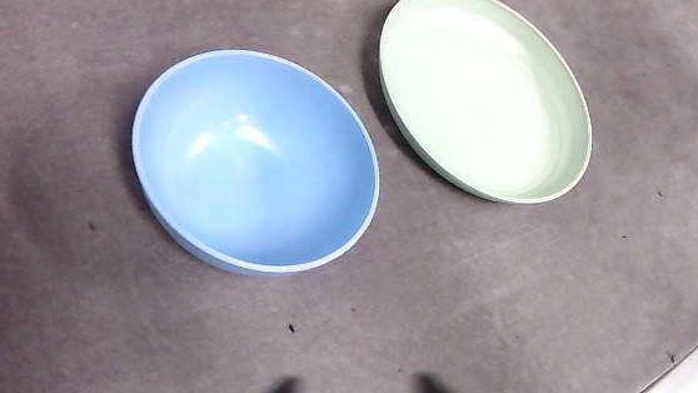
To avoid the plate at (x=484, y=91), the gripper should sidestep left.
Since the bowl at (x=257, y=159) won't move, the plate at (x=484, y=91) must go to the left in the image to meet it.
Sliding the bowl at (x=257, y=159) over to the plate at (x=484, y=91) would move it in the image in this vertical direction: up.
